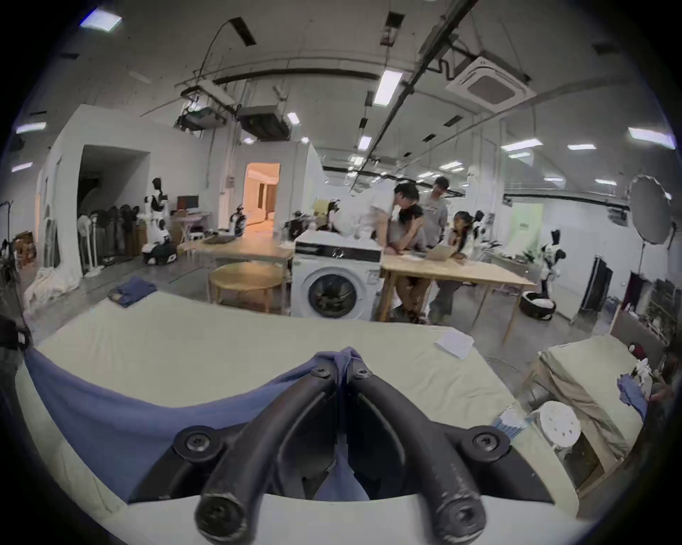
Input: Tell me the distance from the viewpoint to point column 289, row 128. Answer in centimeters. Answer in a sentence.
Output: From the lens, point column 289, row 128 is about 503.6 centimeters away.
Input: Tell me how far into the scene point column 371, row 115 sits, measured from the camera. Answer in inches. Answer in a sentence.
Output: The estimated depth of point column 371, row 115 from the camera is 246.4 inches.
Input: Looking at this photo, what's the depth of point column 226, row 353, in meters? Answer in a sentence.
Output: Point column 226, row 353 lies at roughly 0.592 meters from the camera.
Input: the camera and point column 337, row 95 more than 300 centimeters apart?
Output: Yes
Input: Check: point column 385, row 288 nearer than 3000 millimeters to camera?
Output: Yes
